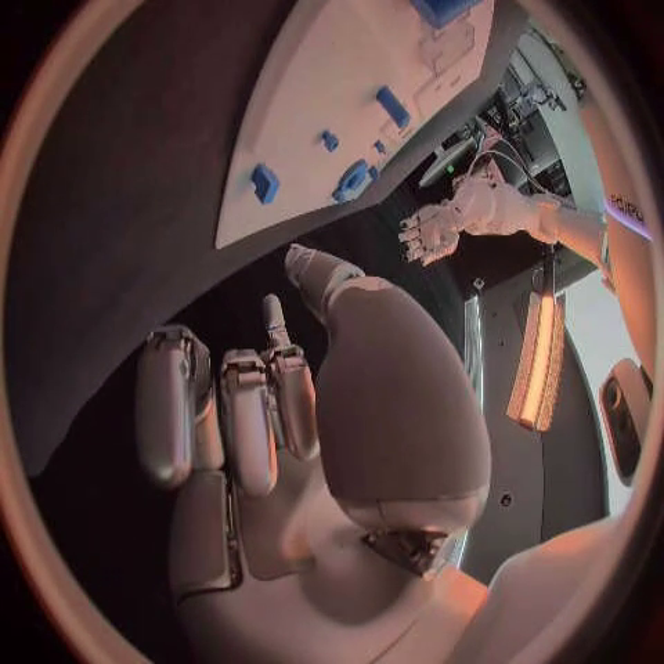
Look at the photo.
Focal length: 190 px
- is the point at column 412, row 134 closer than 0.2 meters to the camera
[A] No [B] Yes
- A
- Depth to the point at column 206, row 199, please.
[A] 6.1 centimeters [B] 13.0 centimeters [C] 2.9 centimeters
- B
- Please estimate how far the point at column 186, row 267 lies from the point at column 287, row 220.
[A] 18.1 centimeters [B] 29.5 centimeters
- A
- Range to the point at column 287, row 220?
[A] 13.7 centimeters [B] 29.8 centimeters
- B
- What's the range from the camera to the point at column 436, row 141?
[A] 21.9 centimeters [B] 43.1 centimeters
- B
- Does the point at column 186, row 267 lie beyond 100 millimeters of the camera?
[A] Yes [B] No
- A
